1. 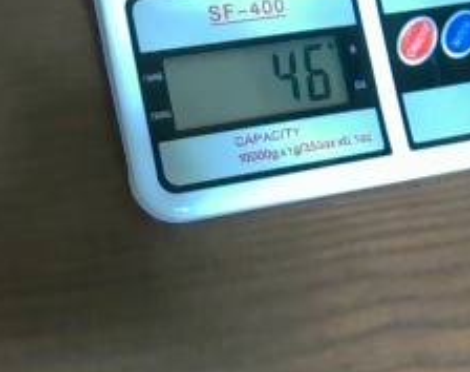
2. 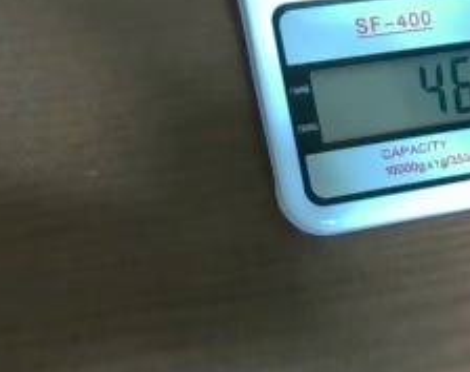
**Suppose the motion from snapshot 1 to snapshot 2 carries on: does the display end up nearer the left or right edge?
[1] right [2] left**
[1] right

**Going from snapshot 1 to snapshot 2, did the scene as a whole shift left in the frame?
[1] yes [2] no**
[2] no

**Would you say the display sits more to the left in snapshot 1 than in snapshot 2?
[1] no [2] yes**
[2] yes

